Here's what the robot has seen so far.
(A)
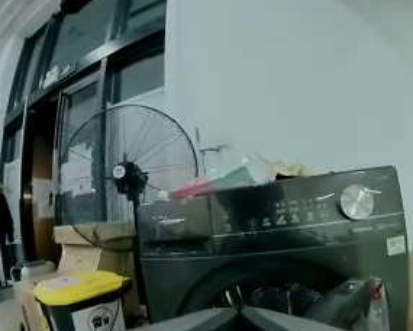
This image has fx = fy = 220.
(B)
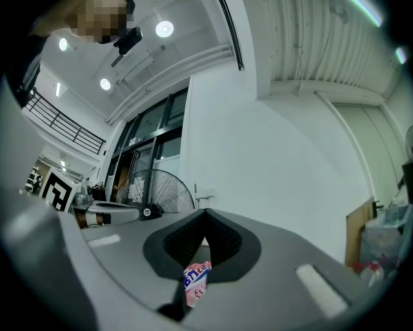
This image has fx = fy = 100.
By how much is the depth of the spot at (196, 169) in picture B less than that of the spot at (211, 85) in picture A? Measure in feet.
1.1 ft

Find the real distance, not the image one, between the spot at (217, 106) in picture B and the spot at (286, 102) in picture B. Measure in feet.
3.3 ft

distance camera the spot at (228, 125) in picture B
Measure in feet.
3.8 ft

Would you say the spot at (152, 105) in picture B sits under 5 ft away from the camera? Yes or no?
no

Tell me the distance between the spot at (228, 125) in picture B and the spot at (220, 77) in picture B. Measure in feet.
5.0 ft

